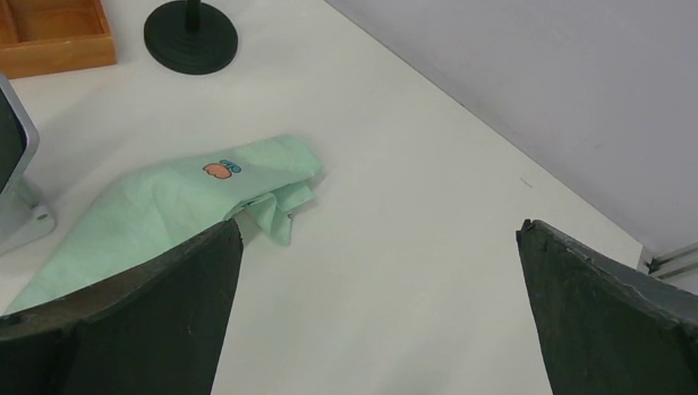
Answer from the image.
distance point (141, 94) to point (39, 160) (inches) ... 5.0
depth offset point (552, 240) relative to point (609, 360) (inches) ... 1.2
closer to camera (point (49, 269) vs point (389, 189)) ... point (49, 269)
depth to point (141, 94) (inches) ... 22.9
depth of point (79, 239) (inches) ... 19.2
point (39, 160) z-depth (inches) ... 20.5
